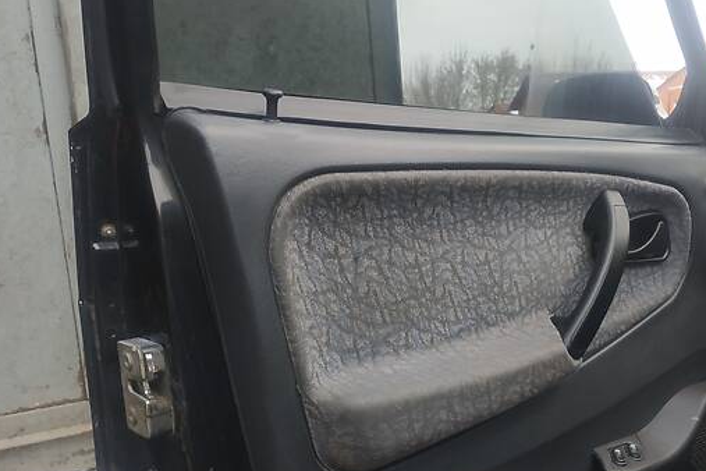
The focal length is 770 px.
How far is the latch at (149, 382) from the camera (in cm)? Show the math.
Endpoints: (140, 337), (152, 438)
Actual span ≈ 10.3 cm
Apparent span = √((152 - 140)² + (438 - 337)²) = 102 px
Distance = focal length × actual span / apparent span = 770 × 10.3 / 102 = 77.8 cm
